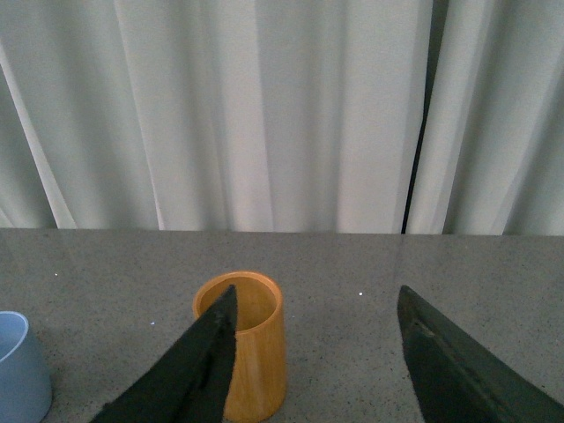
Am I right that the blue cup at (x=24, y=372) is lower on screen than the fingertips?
Yes.

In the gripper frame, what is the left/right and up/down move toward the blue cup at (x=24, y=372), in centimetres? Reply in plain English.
The alignment correction needed for the blue cup at (x=24, y=372) in the gripper frame is 23.8 cm left and 20.5 cm down.

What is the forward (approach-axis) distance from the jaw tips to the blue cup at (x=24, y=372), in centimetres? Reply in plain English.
Projected onto the approach axis, the distance from the fingertips to the blue cup at (x=24, y=372) comes to 12.1 cm.

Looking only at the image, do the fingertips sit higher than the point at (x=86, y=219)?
No.

